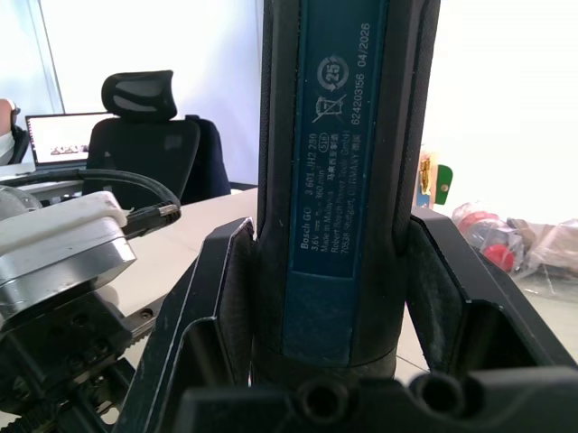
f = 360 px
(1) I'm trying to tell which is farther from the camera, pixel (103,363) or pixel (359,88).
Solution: pixel (103,363)
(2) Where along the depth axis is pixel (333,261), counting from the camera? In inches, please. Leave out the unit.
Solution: 3
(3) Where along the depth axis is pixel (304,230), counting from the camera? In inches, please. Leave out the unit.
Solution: 3
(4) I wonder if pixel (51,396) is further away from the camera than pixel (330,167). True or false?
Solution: true
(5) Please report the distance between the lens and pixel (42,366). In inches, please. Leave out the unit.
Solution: 5
